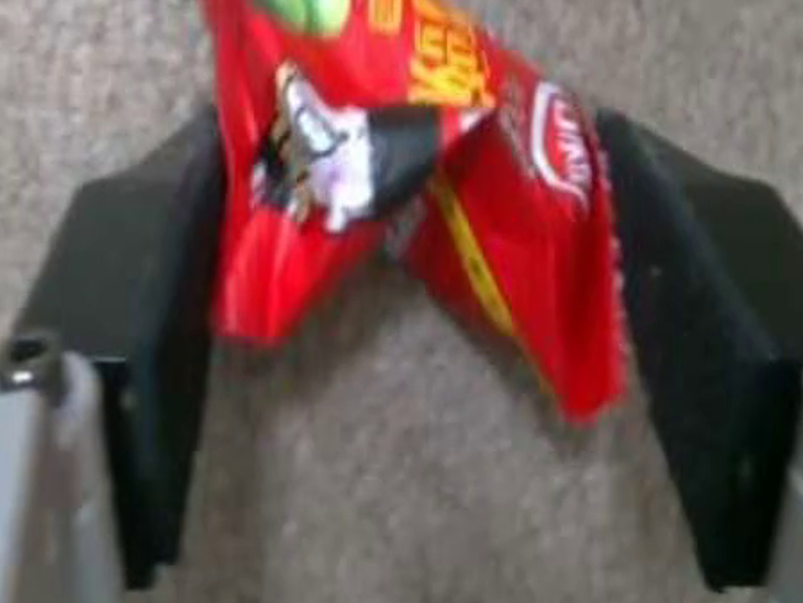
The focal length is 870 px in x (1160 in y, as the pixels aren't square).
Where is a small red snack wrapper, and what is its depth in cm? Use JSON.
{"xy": [383, 122], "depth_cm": 11.2}
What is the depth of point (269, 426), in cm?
12.7
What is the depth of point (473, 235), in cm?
12.0
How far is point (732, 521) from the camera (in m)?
0.090
